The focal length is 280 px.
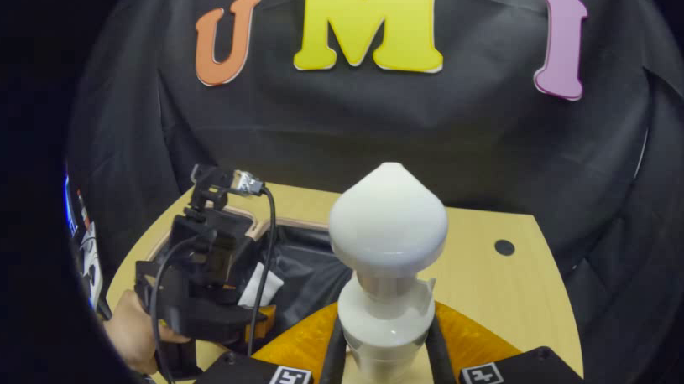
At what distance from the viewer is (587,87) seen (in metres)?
0.431

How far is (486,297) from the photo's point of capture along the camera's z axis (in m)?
0.418

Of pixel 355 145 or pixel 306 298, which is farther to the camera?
pixel 355 145

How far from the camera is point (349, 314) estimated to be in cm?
10.6

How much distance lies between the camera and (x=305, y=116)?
0.662m

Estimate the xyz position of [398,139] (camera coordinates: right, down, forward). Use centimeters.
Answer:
(13.6, -14.8, 65.6)

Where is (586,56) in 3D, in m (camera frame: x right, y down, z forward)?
(0.563, -0.390, 0.384)

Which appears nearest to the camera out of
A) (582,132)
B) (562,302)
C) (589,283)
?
(562,302)

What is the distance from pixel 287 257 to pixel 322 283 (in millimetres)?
105

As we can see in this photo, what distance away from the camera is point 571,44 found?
0.381m

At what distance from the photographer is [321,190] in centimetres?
77.5

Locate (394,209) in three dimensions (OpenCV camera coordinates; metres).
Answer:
(0.015, 0.005, 0.077)

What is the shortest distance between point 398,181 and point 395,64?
0.581m

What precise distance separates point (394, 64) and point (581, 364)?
0.793 meters

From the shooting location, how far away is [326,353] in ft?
0.297

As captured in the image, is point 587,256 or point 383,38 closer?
point 383,38

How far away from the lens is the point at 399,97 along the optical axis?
59.8 cm

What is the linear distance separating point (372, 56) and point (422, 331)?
0.622m

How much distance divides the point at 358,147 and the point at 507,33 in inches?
19.18

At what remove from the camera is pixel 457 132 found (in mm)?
608

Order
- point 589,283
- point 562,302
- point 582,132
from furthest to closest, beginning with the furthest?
point 589,283 → point 582,132 → point 562,302

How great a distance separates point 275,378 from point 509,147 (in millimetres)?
711

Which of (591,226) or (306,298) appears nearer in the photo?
(306,298)
